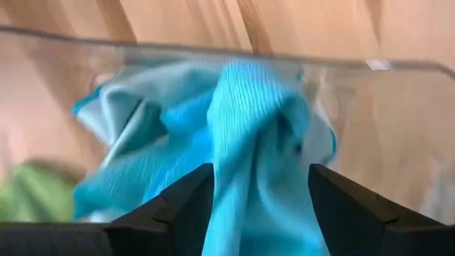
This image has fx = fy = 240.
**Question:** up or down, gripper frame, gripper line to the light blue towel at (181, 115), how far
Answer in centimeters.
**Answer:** 0.9 up

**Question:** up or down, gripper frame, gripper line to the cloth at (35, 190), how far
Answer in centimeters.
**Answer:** 6.3 down

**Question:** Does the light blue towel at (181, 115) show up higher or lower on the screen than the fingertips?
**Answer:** higher

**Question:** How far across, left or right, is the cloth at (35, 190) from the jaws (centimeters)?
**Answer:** 19.1 left

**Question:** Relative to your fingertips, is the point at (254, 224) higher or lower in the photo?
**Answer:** lower

